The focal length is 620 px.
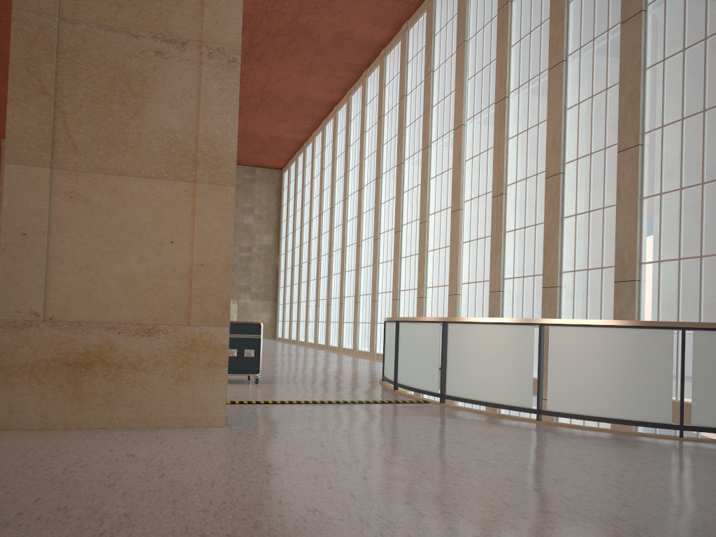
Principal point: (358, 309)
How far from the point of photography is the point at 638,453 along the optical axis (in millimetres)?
8079

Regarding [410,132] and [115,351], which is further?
[410,132]

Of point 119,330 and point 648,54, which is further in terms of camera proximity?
point 648,54

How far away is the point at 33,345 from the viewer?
27.1 feet

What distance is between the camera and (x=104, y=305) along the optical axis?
857 cm

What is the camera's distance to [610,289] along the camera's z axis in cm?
1690

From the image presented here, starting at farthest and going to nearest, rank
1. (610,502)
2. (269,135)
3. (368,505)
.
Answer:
(269,135) → (610,502) → (368,505)

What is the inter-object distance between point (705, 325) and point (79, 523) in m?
8.72

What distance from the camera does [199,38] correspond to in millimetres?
9013

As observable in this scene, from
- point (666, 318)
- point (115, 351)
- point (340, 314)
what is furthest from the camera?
point (340, 314)

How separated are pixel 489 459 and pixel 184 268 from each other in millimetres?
4942

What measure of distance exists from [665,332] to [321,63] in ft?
107

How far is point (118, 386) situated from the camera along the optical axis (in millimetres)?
8576

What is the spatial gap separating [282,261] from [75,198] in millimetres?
54459

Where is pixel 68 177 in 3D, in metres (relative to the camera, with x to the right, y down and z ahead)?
(-3.95, -1.80, 8.45)

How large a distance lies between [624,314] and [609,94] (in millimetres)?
6247

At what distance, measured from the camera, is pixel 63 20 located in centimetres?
845

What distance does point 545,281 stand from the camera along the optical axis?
1951 centimetres

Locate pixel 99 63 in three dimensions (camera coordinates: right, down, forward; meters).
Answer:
(-3.58, -3.40, 8.59)

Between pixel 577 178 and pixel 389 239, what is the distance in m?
15.7

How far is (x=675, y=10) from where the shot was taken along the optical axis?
49.6 ft

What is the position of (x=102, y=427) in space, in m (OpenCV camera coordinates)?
(-3.50, 1.62, 8.47)

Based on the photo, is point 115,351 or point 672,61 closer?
point 115,351
